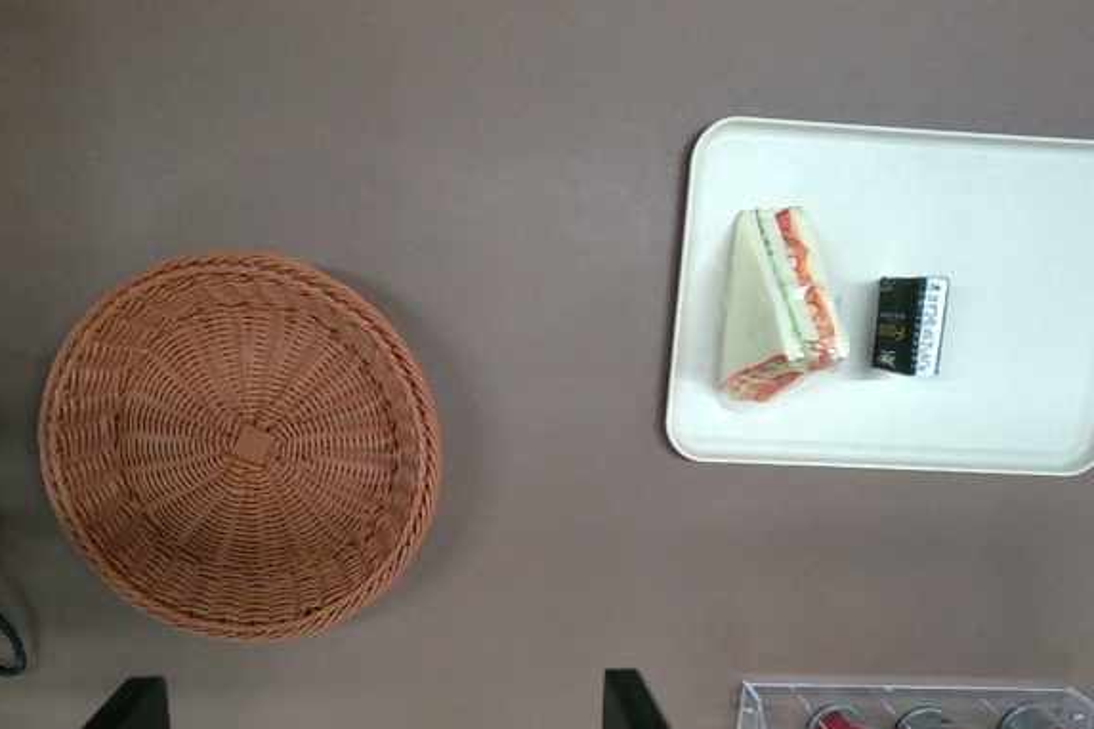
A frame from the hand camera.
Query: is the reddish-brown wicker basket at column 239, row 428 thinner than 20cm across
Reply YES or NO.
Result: NO
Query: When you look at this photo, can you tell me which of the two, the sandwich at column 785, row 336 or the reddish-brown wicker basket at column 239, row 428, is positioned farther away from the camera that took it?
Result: Between the sandwich at column 785, row 336 and the reddish-brown wicker basket at column 239, row 428, the one lying at greater depth is the reddish-brown wicker basket.
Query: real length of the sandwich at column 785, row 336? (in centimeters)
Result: Tip to tip, the sandwich at column 785, row 336 measures about 14.0cm.
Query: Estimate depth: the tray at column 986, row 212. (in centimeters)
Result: Along the camera's viewing axis, the tray at column 986, row 212 is 58.0cm out.
